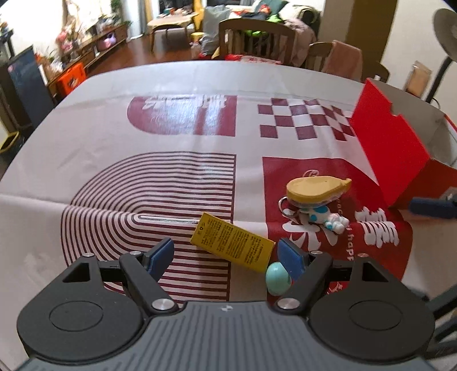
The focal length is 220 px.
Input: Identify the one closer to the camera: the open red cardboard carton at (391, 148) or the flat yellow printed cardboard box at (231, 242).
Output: flat yellow printed cardboard box
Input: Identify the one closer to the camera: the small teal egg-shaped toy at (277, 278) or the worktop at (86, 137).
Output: small teal egg-shaped toy
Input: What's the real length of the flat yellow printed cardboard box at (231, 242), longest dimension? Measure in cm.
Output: 7.0
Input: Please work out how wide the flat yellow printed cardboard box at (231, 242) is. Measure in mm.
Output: 31
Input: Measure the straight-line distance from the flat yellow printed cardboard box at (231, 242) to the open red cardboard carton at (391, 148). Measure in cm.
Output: 26.2
